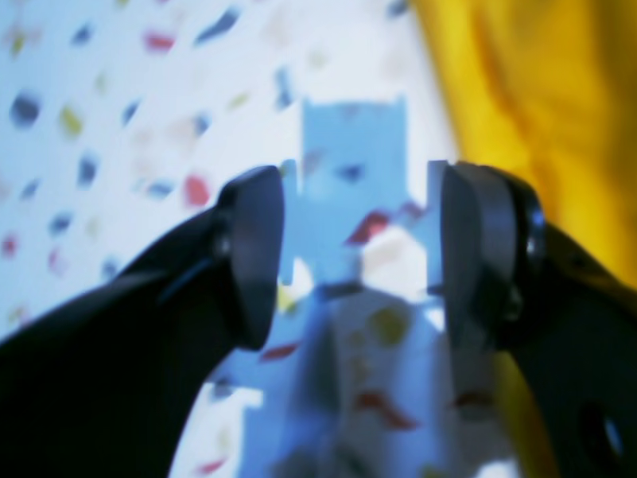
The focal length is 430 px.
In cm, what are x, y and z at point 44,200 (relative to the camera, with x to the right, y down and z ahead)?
(-10.8, -1.6, 18.8)

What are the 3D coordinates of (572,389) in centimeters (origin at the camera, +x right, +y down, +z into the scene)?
(4.5, 2.7, 7.2)

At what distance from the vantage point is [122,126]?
173mm

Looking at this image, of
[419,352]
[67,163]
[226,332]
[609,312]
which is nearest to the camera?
[609,312]

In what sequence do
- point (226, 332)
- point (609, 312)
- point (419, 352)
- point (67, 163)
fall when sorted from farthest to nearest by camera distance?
1. point (67, 163)
2. point (419, 352)
3. point (226, 332)
4. point (609, 312)

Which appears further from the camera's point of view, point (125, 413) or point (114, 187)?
point (114, 187)

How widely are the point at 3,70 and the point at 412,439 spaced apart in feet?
0.712

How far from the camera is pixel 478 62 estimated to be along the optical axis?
124 mm

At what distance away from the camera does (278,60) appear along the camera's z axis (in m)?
0.150

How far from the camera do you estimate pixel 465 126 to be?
12.5 centimetres

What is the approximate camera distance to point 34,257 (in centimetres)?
19.0

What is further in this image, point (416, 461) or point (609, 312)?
point (416, 461)

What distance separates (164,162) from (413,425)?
12.6cm

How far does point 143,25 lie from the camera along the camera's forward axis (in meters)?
0.170

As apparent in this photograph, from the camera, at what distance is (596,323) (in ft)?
0.215

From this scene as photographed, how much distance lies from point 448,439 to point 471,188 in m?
0.085

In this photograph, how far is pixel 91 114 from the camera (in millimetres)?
179

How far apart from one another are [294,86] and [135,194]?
0.241ft

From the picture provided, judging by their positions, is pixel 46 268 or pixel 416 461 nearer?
pixel 416 461

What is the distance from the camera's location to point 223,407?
15.9 centimetres

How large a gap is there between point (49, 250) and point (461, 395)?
0.167 metres

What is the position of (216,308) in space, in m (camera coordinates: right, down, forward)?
(-0.020, 0.014, 0.092)

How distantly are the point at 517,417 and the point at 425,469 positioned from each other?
0.033 meters
